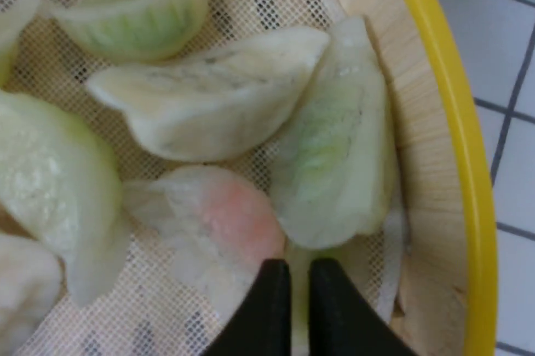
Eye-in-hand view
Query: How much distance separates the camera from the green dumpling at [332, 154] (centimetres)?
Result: Depth: 11.9 cm.
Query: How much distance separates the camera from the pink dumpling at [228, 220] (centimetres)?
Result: Depth: 12.2 cm.
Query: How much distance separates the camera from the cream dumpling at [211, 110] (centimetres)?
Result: Depth: 11.1 cm.
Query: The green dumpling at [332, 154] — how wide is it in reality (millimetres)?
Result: About 28 mm, judging by the image.
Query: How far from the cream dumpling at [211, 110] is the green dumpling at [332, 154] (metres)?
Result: Around 0.031 m.
